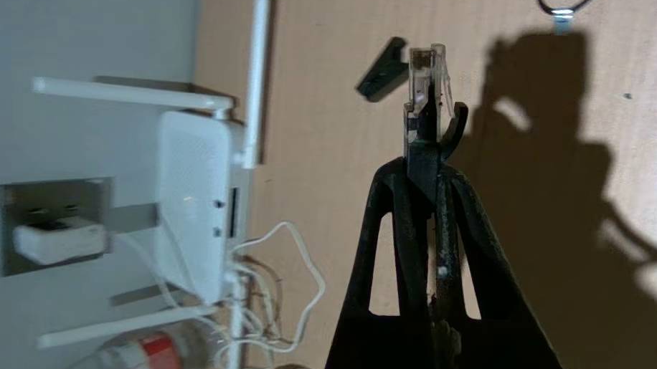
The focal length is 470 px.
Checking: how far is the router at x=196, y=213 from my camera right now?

21.5 in

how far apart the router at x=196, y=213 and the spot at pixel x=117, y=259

4.4 in

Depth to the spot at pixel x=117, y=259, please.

22.4 in

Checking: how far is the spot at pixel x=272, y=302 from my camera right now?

21.0 in

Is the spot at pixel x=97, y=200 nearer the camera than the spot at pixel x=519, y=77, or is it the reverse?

The spot at pixel x=519, y=77

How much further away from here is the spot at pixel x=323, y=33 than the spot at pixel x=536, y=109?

4.8 in

